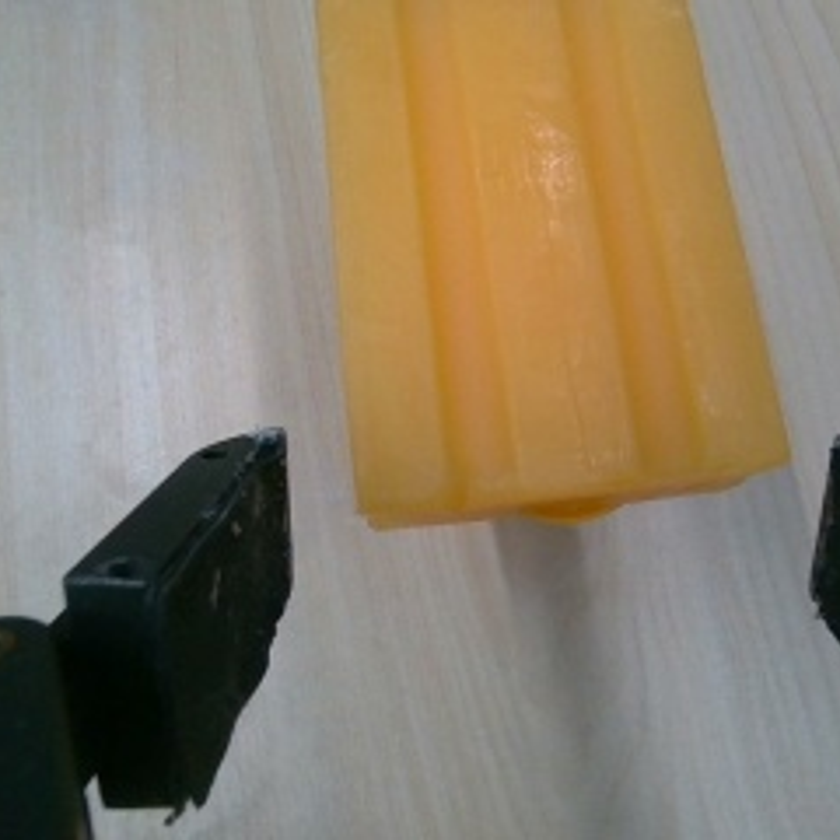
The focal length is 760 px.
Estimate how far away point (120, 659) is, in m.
0.065
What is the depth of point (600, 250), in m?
0.130
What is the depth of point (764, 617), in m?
0.202
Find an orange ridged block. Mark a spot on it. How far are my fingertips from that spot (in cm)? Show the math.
Where the fingertips would meet: pixel (538, 463), depth ≈ 11.2 cm
Orange ridged block: pixel (558, 376), depth ≈ 12.5 cm
Forward = object depth - fingertip depth = 12.5 - 11.2 = 1.3 cm
Right of the fingertips ≈ 0.4 cm
Down from the fingertips ≈ -1.4 cm
Straight-line distance = √(forward² + right² + down²) = √(1.3² + 0.4² + (-1.4)²) = 2.0 cm
